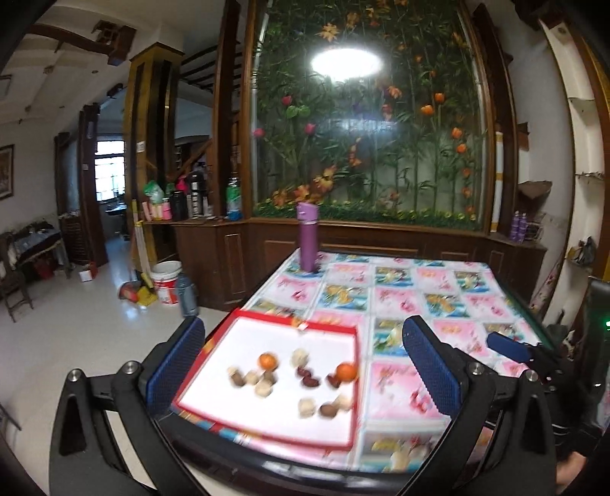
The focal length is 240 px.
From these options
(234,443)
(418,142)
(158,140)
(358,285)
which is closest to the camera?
(234,443)

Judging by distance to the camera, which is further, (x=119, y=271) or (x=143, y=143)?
(x=119, y=271)

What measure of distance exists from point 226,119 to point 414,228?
159.9 centimetres

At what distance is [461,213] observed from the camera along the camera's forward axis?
4.528 ft

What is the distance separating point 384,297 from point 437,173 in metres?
1.235

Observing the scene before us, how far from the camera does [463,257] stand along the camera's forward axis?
134.7 cm

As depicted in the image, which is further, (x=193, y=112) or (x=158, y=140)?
(x=193, y=112)

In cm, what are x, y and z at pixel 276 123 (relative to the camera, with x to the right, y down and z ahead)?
(-18.0, -90.5, 147.0)

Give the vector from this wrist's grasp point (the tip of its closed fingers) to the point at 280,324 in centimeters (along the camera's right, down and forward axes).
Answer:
(-4.5, 11.6, 33.6)

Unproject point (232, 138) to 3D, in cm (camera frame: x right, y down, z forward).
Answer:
(-56.0, -90.6, 167.0)

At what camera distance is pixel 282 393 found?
0.309 meters

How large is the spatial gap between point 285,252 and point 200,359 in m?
1.330

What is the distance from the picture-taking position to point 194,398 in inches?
10.98

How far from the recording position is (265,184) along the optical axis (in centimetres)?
164.6

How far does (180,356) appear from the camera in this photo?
8.1cm

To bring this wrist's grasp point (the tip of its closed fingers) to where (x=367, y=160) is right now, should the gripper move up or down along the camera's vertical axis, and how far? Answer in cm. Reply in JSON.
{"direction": "up", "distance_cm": 63.7}

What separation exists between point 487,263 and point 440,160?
2.663 feet

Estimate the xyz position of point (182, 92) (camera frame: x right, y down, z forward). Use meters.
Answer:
(-2.165, -2.881, 3.101)

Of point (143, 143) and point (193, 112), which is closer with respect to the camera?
point (143, 143)

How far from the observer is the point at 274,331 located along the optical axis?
45.9 centimetres

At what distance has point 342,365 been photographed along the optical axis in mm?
338

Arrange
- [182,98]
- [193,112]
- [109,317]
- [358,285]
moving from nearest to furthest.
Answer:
[358,285] < [109,317] < [182,98] < [193,112]

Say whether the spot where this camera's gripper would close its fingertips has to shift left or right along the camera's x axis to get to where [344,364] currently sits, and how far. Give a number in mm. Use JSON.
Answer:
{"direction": "right", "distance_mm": 68}

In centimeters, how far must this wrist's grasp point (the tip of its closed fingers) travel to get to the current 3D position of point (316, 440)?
23.6

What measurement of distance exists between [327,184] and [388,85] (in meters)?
0.847

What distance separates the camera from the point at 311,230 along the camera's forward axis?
0.721 metres

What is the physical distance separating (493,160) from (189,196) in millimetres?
2377
